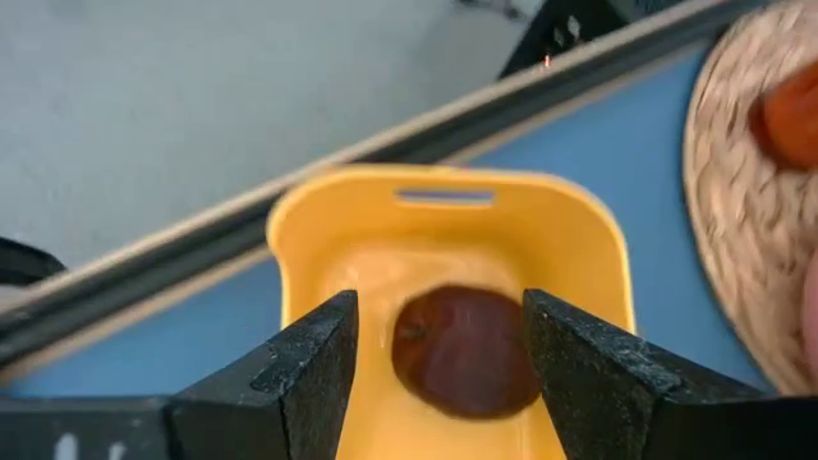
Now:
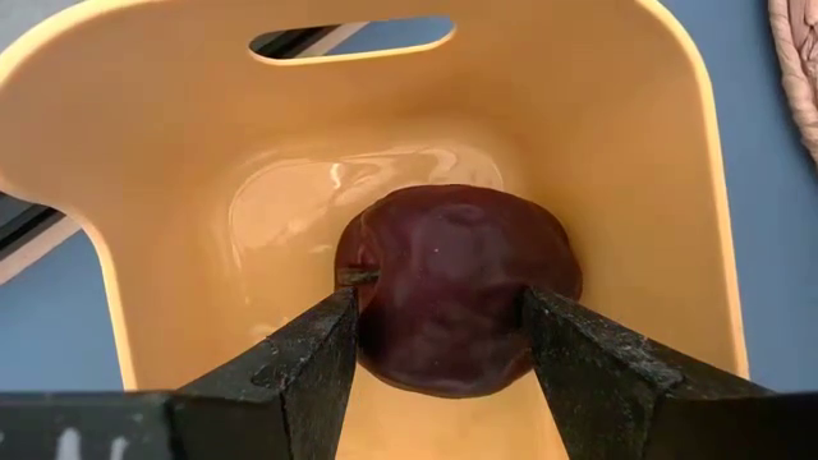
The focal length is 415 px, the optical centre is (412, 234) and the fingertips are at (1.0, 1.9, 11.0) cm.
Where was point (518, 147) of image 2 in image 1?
[520, 262]
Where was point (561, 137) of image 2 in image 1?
[547, 261]
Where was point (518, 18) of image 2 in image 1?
[530, 202]
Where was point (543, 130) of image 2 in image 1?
[537, 255]
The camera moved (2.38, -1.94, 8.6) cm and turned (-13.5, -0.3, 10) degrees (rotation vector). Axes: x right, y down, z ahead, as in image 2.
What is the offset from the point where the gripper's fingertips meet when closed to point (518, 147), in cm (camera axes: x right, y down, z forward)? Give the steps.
In image 1: (520, 262)
Lens distortion: small
Corrected for the turn = (520, 262) rotated by (13.5, 0.3, -10) degrees = (519, 144)
Disparity in y = 144 - 147 = -3 px, too small to triangulate
Depth by eye ≈ 14.7 cm
Right of the camera = (x - centre x) · depth / focal length = (518 - 412) · 14.7 / 415 = 3.8 cm
Down from the camera = (y - centre y) · depth / focal length = (147 - 234) · 14.7 / 415 = -3.1 cm
From the fingertips = (right, down, depth) - fingertips = (3.8, -3.1, 14.7) - (1.0, 1.9, 11.0) = (2.8, -5.0, 3.7) cm
Would the fingertips close on that exact spot? no
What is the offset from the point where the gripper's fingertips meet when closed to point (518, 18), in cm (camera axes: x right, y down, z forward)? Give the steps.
In image 1: (530, 202)
Lens distortion: small
Corrected for the turn = (530, 202) rotated by (13.5, 0.3, -10) degrees = (522, 78)
Disparity in y = 78 - 18 = 60 px
Pixels from centre = 78 - 234 = -156 px
Depth = (focal length · move down - pixels from centre · move ahead) / disparity = (415 · (-1.94) - (-156) · 8.6) / 60 = (-805.1 - (-1341.6)) / 60 = 536.5 / 60 = 8.9 cm
Right of the camera = (x - centre x) · depth / focal length = (518 - 412) · 8.9 / 415 = 2.3 cm
Down from the camera = (y - centre y) · depth / focal length = (18 - 234) · 8.9 / 415 = -4.6 cm
From the fingertips = (right, down, depth) - fingertips = (2.3, -4.6, 8.9) - (1.0, 1.9, 11.0) = (1.3, -6.5, -2.1) cm
Would the fingertips close on that exact spot? no
